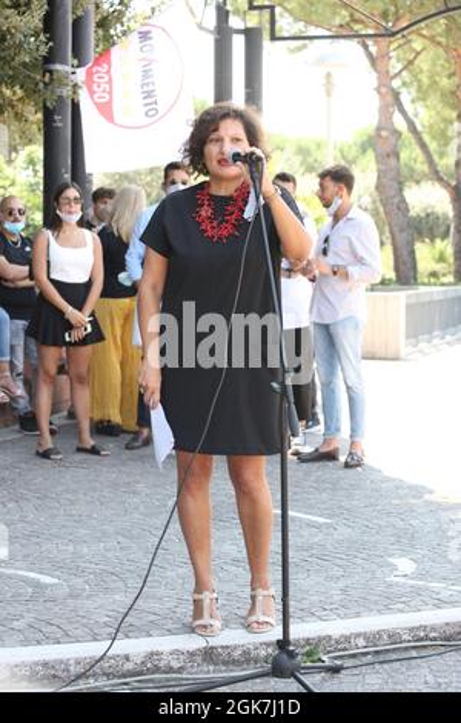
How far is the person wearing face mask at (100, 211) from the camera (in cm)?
1175.0
